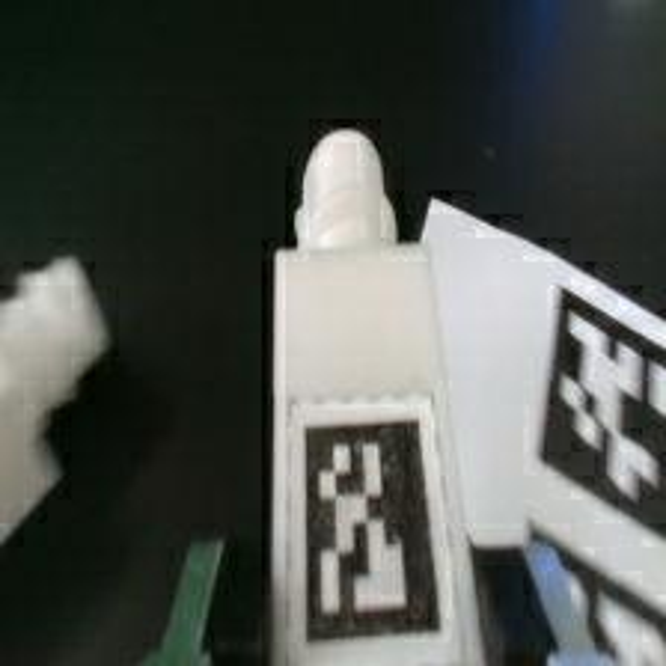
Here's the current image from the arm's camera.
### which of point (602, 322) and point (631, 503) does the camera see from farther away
Point (602, 322)

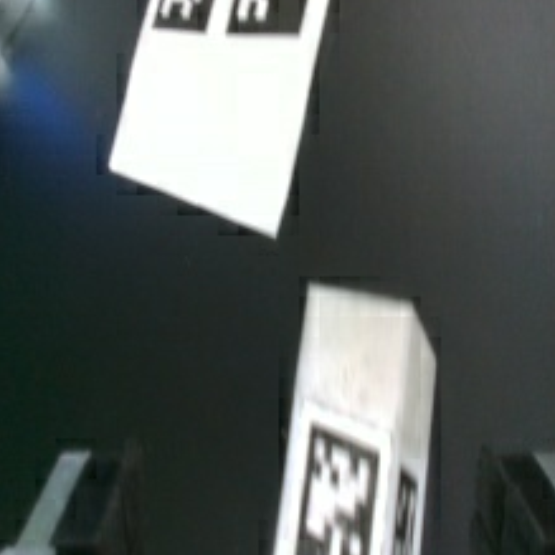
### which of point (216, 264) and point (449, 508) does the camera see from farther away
Point (216, 264)

